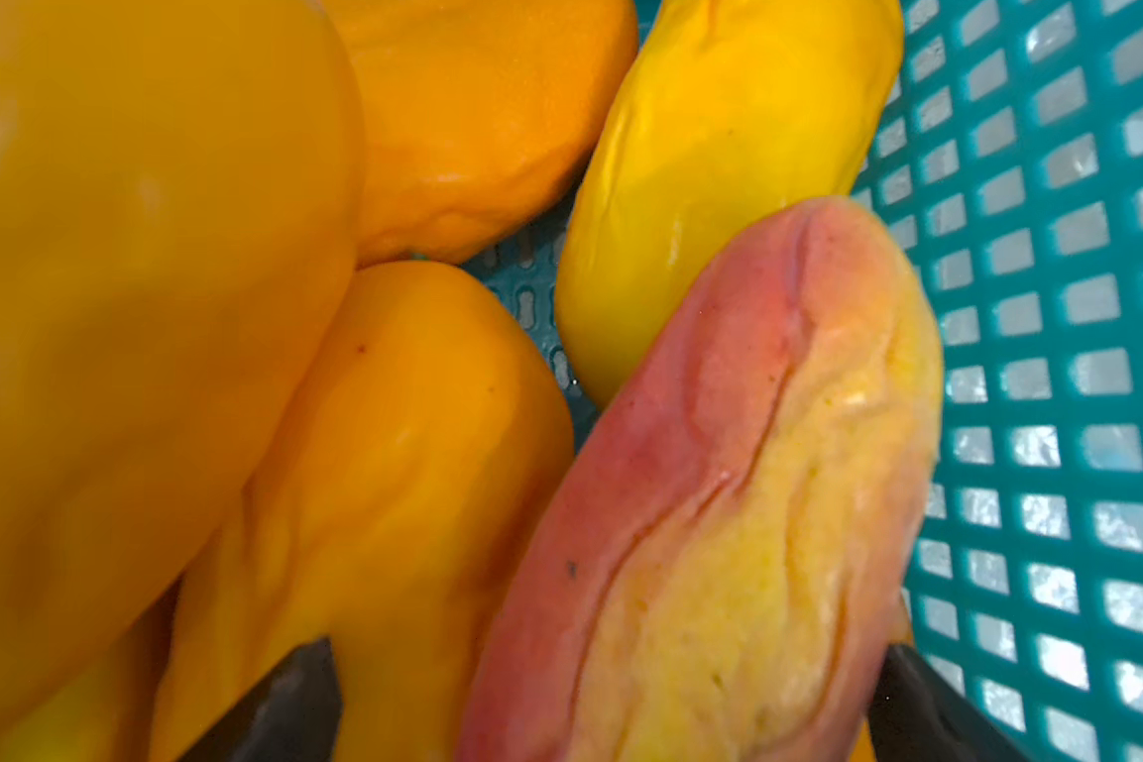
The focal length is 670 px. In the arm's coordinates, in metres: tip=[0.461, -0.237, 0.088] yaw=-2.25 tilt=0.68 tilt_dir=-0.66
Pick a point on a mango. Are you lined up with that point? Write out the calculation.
Mango: at (702, 610)
Where the gripper would land if lowered straight down: (606, 670)
Gap right in the picture ≈ 0.011 m
Gap up in the picture ≈ 0.014 m
Picture right, in the arm's axes = (cos(yaw), sin(yaw)) = (cos(-2.25), sin(-2.25)) = (-0.628, -0.778)
Picture up, in the arm's axes = (-sin(yaw), cos(yaw)) = (0.778, -0.628)
Move = gap right × picture right + gap up × picture up = 0.011 × (-0.628, -0.778) + 0.014 × (0.778, -0.628) = (0.004, -0.017) m
New position = tip + move = (0.461, -0.237) + (0.004, -0.017) = (0.465, -0.254) m
Length of the move = √(0.004² + (-0.017)²) = 0.017 m
Lined up (within 0.02 m)? 0.017 < 0.02, so yes
